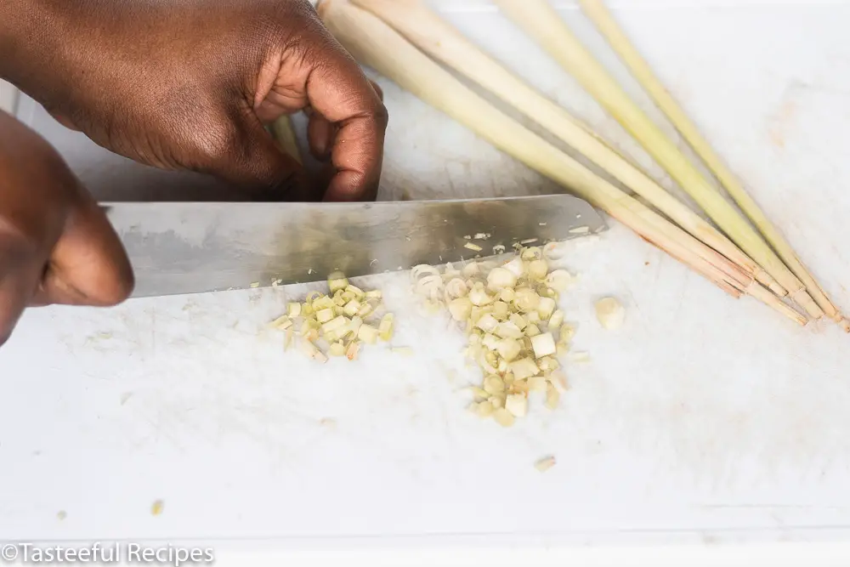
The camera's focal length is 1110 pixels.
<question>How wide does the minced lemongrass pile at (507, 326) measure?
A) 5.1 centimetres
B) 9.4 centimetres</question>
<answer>A</answer>
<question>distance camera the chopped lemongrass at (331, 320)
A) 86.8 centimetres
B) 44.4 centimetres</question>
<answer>B</answer>
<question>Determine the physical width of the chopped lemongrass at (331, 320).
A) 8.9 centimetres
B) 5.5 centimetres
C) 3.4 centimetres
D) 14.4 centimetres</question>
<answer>C</answer>
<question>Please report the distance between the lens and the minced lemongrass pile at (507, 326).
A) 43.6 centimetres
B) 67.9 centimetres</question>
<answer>A</answer>
